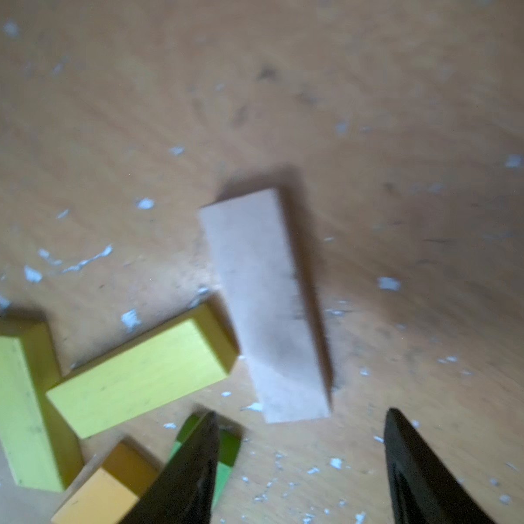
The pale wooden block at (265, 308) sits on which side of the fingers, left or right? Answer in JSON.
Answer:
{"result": "left"}
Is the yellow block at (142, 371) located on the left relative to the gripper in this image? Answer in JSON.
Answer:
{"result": true}
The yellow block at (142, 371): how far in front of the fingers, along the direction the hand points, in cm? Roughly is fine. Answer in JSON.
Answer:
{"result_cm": 3}
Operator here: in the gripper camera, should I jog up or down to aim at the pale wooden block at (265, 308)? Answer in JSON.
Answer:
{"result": "up"}
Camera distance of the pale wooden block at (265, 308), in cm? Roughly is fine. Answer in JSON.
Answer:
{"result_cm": 11}
